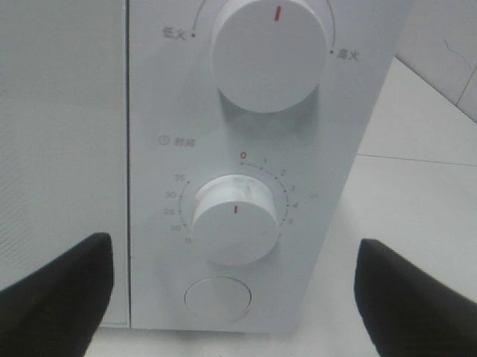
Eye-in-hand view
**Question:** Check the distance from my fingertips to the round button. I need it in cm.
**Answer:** 8.3

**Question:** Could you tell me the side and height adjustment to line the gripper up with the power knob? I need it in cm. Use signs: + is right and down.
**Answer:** (+0.9, -6.4)

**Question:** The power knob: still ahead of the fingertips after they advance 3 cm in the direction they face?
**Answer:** no

